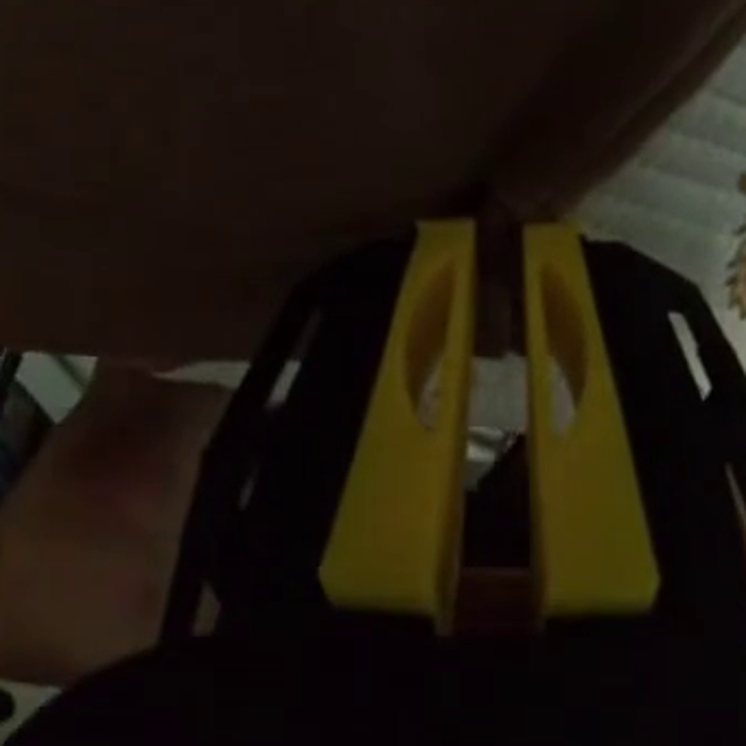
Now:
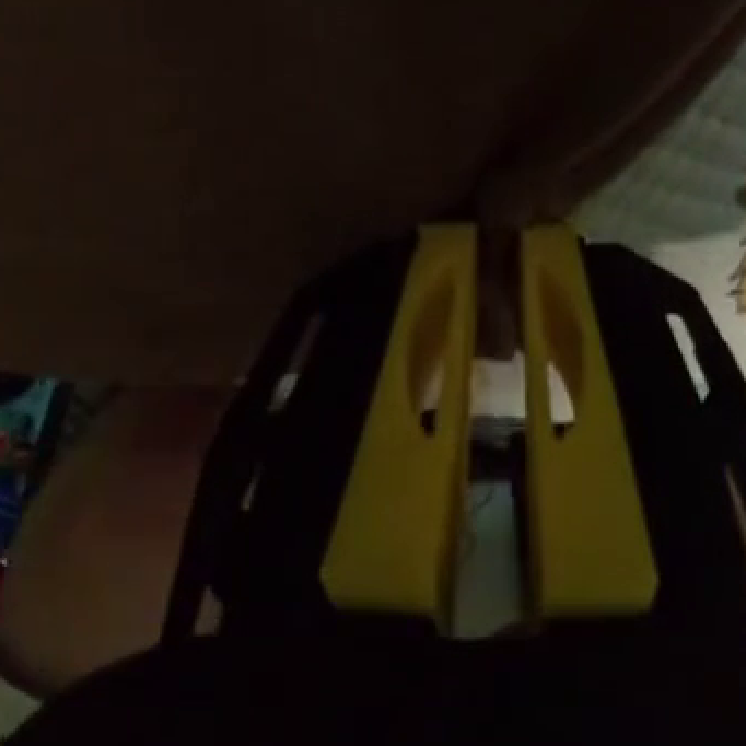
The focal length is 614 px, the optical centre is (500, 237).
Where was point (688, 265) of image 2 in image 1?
[687, 259]
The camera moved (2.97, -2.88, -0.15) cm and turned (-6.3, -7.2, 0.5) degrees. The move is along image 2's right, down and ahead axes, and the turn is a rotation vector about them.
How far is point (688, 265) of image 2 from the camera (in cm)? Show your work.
Match in image 1: (687, 259)
Lens distortion: small
With the camera's turn undone = (687, 259) rotated by (6.3, 7.2, -0.5) degrees = (776, 189)
Shift in x = 776 - 688 = 88 px
Pixels from centre = 776 - 500 = 276 px
Depth = (focal length * move right - pixels from centre * move ahead) / shift = (614 * 2.97 - 276 * (-0.15)) / 88 = (1823.58 - (-41.4)) / 88 = 1864.98 / 88 = 21.2 cm
